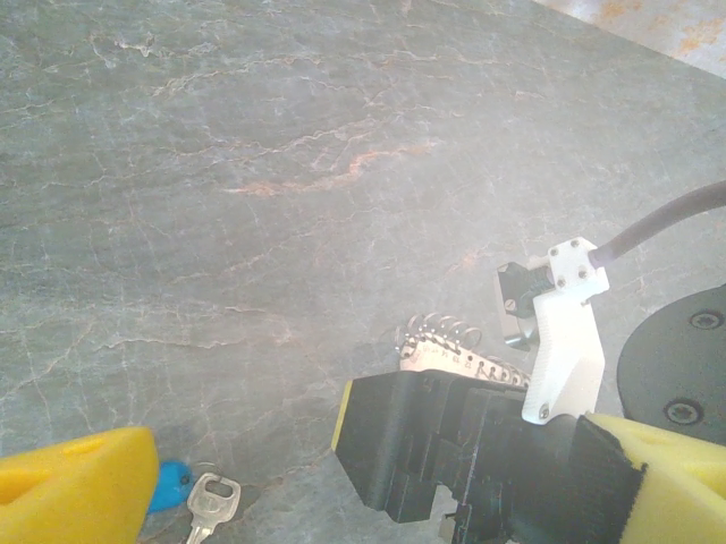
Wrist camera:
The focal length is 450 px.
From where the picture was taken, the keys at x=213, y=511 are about 22.5 centimetres away.
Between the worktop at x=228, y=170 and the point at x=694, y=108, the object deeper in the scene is the point at x=694, y=108.
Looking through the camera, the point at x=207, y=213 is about 27.9 centimetres away.
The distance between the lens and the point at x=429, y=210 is 34.8 centimetres.
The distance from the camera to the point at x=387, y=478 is 18.5 centimetres.
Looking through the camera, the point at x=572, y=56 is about 50.7 centimetres away.
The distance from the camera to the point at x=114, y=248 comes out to 25.1 centimetres.
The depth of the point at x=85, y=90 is 27.6 centimetres.
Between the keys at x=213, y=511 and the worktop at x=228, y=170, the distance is 20.2 centimetres.
